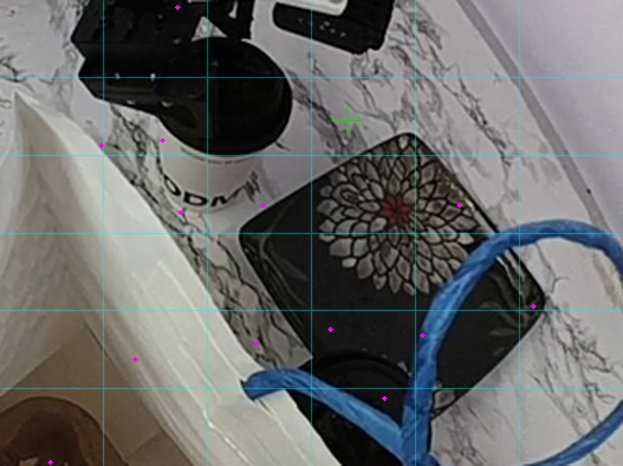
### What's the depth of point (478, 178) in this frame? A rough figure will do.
Roughly 57 centimetres from the viewpoint.

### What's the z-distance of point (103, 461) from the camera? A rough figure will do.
34 centimetres, roughly.

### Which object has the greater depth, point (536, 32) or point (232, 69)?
I'd go with point (536, 32).

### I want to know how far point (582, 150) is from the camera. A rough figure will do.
About 62 centimetres.

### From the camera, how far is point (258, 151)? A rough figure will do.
It's 39 centimetres away.

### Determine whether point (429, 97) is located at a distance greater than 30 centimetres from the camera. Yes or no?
Yes.

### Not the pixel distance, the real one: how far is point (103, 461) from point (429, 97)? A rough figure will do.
~43 centimetres

